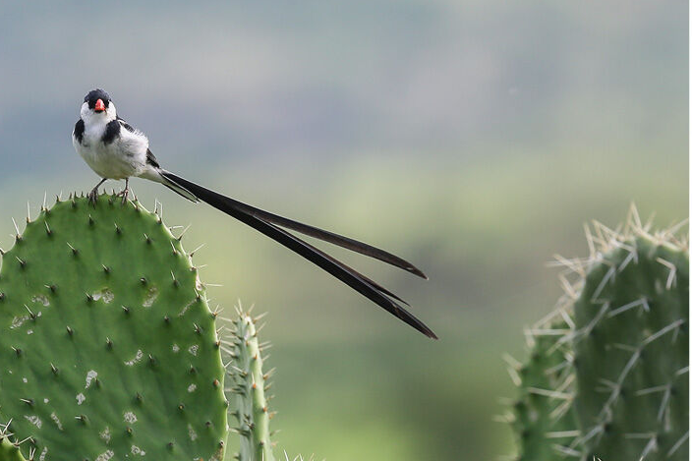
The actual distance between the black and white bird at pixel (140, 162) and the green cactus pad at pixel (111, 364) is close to 6.7 inches.
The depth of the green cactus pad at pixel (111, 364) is 33.3 inches.
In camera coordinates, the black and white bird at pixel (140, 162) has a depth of 37.8 inches.
